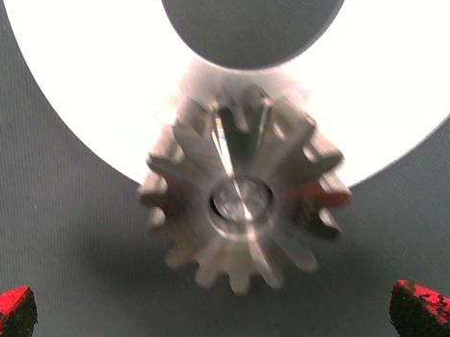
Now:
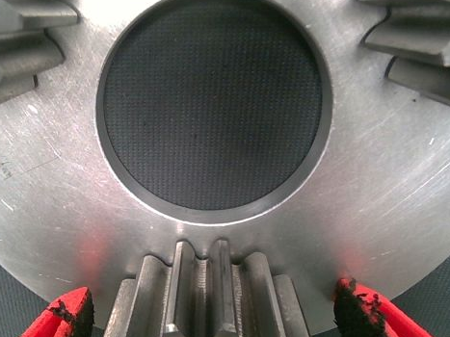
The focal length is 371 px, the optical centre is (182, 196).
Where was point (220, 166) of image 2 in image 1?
[256, 23]
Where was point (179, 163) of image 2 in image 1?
[223, 18]
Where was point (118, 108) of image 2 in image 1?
out of view
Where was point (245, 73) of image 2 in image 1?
out of view
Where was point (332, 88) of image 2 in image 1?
out of view
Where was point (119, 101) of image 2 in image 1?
out of view
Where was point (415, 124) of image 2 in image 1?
out of view
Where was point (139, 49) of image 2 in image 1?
out of view
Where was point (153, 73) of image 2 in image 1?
out of view
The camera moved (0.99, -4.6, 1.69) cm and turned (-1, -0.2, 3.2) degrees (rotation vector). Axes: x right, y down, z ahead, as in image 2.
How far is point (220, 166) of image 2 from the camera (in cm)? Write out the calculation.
Same point in image 1: (256, 23)
Lens distortion: small
Without the rotation = (256, 23) rotated by (1, 0.2, -3.2) degrees = (248, 11)
Shift in y = 11 - 166 = -155 px
Pixels from centre = 11 - 196 = -185 px
Depth = (focal length · move down - pixels from centre · move ahead) / shift = (371 · (-4.6) - (-185) · 1.69) / (-155) = (-1706.6 - (-312.65)) / (-155) = -1393.95 / (-155) = 9.0 cm
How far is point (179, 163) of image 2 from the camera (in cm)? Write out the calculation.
Same point in image 1: (223, 18)
Lens distortion: small
Without the rotation = (223, 18) rotated by (1, 0.2, -3.2) degrees = (214, 8)
Shift in y = 8 - 163 = -155 px
Pixels from centre = 8 - 196 = -188 px
Depth = (focal length · move down - pixels from centre · move ahead) / shift = (371 · (-4.6) - (-188) · 1.69) / (-155) = (-1706.6 - (-317.72)) / (-155) = -1388.88 / (-155) = 9.0 cm
